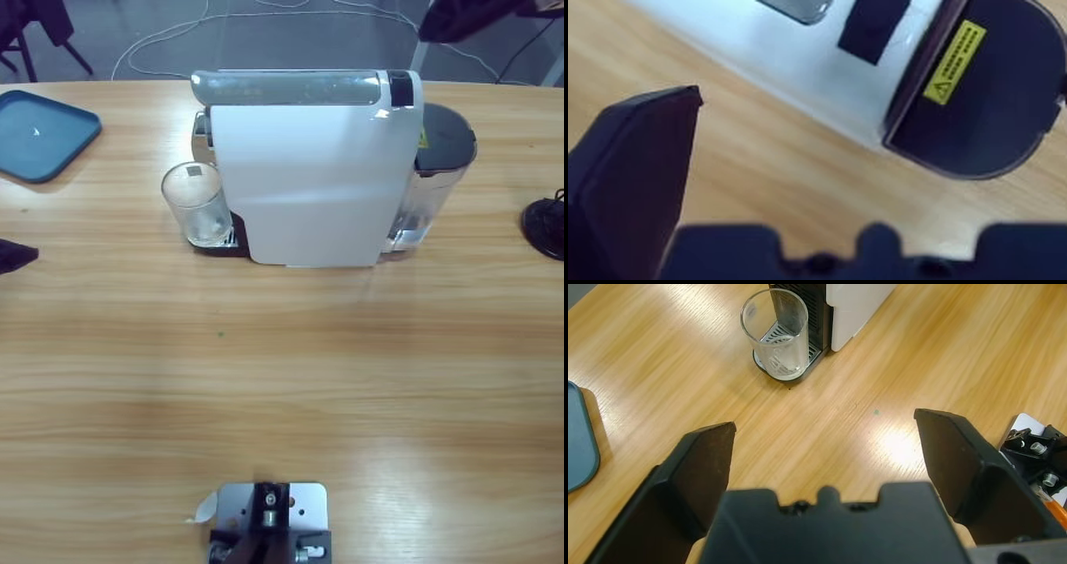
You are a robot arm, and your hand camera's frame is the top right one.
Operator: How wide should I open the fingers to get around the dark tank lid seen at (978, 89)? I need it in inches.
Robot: It's about 2.6 in across.
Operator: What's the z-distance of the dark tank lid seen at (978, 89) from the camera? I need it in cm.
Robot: Its depth is about 24.1 cm.
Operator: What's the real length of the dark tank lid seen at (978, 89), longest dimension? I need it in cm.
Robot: It's about 10.1 cm long.
